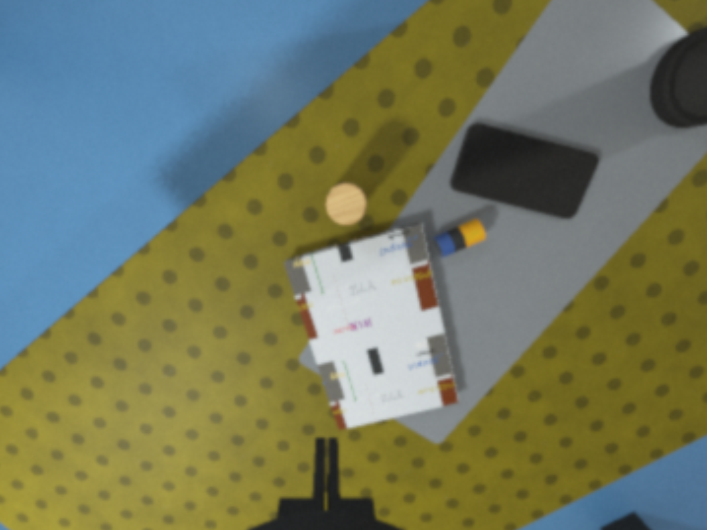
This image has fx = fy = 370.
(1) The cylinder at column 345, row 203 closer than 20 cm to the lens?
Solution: No
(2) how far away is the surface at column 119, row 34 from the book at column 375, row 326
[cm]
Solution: 129.1
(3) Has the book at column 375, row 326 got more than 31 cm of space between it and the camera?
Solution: Yes
